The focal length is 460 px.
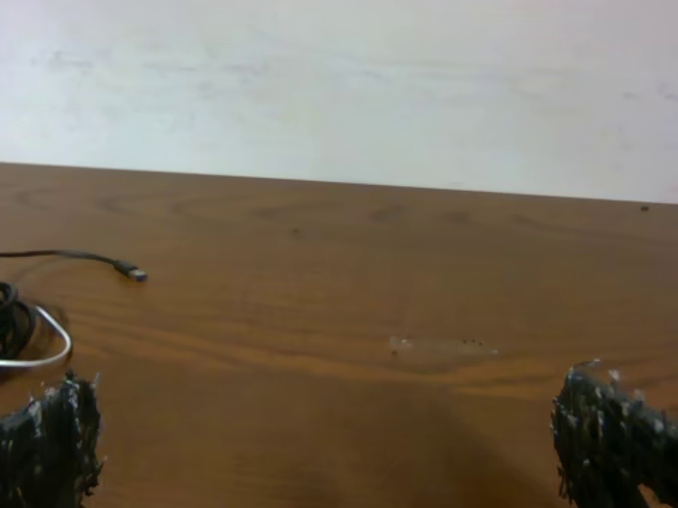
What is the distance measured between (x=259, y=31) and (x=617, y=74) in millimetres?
411

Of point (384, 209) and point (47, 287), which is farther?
point (384, 209)

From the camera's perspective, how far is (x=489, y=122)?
56.0 centimetres

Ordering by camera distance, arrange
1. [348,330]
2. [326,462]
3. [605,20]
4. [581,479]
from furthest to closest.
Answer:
1. [605,20]
2. [348,330]
3. [326,462]
4. [581,479]

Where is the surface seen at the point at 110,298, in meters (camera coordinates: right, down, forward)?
(-0.196, 0.038, 0.383)

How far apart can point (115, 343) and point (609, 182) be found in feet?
1.934

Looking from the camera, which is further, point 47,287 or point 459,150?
point 459,150

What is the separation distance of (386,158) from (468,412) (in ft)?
1.200

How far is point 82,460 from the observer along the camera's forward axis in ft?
0.285

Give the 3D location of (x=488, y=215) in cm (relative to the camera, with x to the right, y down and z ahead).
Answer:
(17.6, -4.6, 55.2)

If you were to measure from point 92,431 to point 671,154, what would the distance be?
26.61 inches

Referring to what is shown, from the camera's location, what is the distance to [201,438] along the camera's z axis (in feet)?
0.896

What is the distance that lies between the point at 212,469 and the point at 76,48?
0.534 meters

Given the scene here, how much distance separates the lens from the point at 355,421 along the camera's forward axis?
11.45 inches

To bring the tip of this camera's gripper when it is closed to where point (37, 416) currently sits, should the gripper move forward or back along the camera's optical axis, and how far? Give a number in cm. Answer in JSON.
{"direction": "back", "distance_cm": 2.2}

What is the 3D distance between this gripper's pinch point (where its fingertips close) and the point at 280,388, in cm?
22.5

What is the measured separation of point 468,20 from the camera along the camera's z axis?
0.508 meters

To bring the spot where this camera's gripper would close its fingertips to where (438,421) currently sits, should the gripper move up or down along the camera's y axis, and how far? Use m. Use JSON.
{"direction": "down", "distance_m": 0.072}

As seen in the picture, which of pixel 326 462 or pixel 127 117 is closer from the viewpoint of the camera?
pixel 326 462

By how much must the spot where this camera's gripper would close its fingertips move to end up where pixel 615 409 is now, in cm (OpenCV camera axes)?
(5.3, -0.7, -1.3)

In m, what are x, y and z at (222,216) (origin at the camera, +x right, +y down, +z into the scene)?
(-0.133, -0.043, 0.518)

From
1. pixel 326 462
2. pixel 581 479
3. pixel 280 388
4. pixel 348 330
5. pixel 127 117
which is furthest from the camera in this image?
pixel 127 117

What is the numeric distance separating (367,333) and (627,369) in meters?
0.191

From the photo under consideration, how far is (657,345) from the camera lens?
369 mm

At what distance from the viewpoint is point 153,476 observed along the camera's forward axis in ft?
0.823

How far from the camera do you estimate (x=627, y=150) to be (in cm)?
56.9

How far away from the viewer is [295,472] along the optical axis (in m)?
0.259
